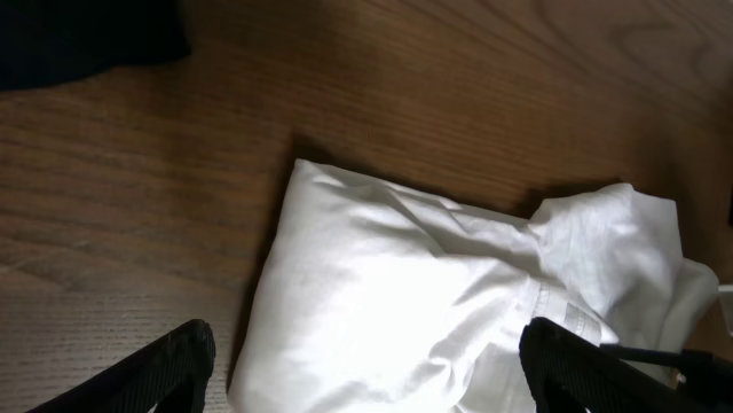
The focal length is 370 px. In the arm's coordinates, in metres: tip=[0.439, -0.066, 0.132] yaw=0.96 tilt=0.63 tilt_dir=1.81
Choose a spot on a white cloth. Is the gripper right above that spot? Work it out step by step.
White cloth: at (410, 277)
Where the gripper would land: (272, 269)
Offset right in the picture: about 0.076 m
Offset up in the picture: about -0.007 m
Picture right, in the arm's axes = (cos(yaw), sin(yaw)) = (cos(0.96), sin(0.96)) = (0.574, 0.819)
Picture up, in the arm's axes = (-sin(yaw), cos(yaw)) = (-0.819, 0.574)
Move = offset right * picture right + offset up * picture up = 0.076 * (0.574, 0.819) + (-0.007) * (-0.819, 0.574) = (0.049, 0.058) m
New position = tip + move = (0.439, -0.066) + (0.049, 0.058) = (0.488, -0.008) m
Distance to move = sqrt(0.049^2 + 0.058^2) = 0.076 m
Lined up (within 0.02 m)? 0.076 >= 0.02, so no
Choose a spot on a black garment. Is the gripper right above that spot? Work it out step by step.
Black garment: at (67, 38)
Where the gripper would land: (272, 269)
Offset right in the picture: about -0.092 m
Offset up in the picture: about 0.107 m
Picture right, in the arm's axes = (cos(yaw), sin(yaw)) = (cos(0.96), sin(0.96)) = (0.574, 0.819)
Picture up, in the arm's axes = (-sin(yaw), cos(yaw)) = (-0.819, 0.574)
Move = offset right * picture right + offset up * picture up = -0.092 * (0.574, 0.819) + 0.107 * (-0.819, 0.574) = (-0.140, -0.014) m
New position = tip + move = (0.439, -0.066) + (-0.140, -0.014) = (0.299, -0.080) m
Distance to move = sqrt((-0.140)^2 + (-0.014)^2) = 0.141 m
Lined up (within 0.02 m)? 0.141 >= 0.02, so no
